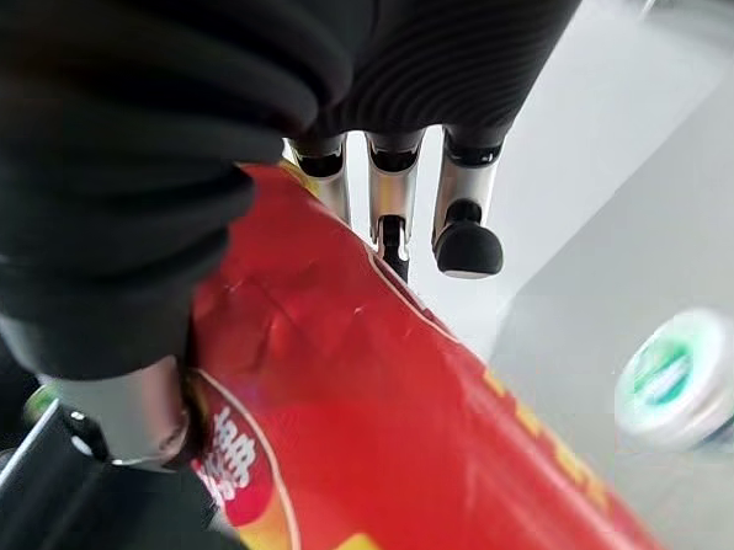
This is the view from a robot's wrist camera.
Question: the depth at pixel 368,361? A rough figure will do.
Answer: 9 centimetres

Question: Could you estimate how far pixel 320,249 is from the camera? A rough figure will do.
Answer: 10 centimetres

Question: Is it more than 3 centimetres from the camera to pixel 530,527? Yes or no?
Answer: yes

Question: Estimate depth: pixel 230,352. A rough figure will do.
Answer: 8 centimetres

